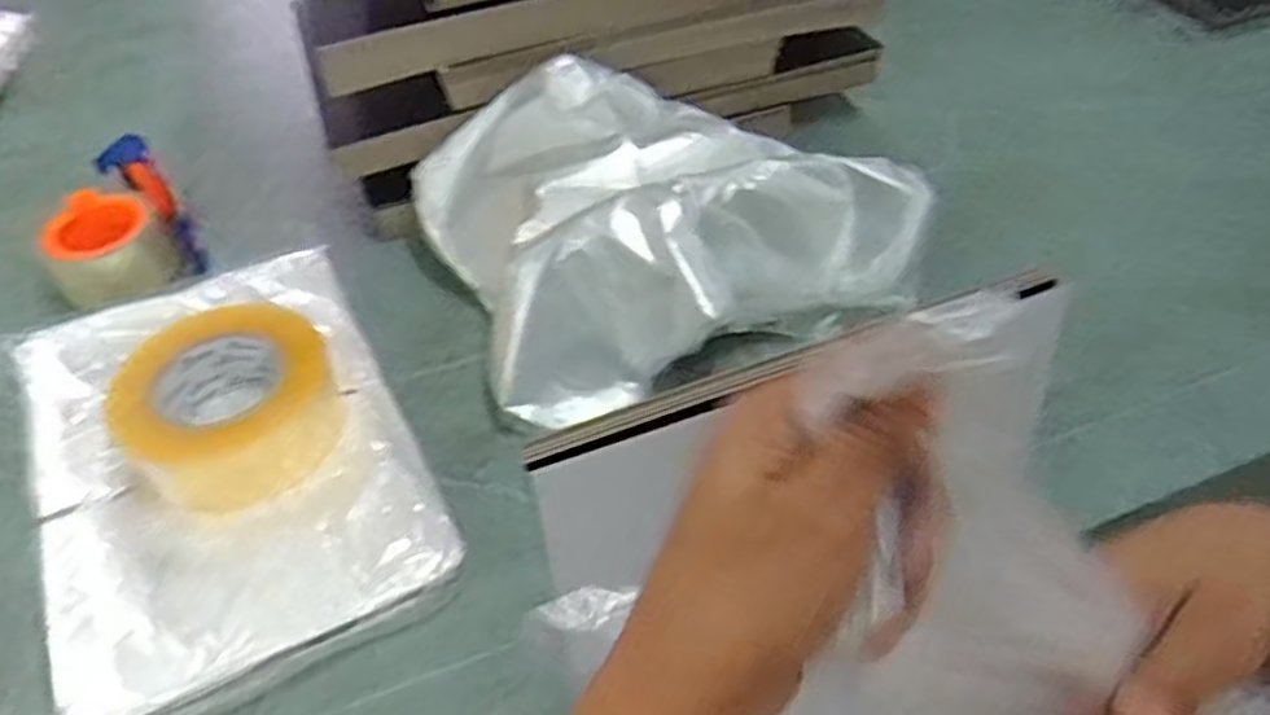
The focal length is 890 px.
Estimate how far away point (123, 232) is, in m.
0.672
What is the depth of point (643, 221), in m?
0.582
